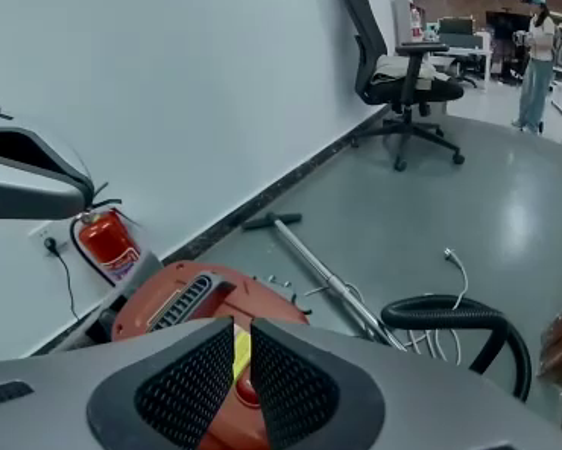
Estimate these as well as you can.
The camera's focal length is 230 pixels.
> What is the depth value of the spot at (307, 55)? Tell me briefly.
About 97.5 centimeters from the camera.
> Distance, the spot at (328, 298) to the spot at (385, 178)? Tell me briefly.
Just about 77.3 centimeters.
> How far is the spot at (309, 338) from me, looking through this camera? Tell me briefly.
About 9.3 centimeters from the camera.
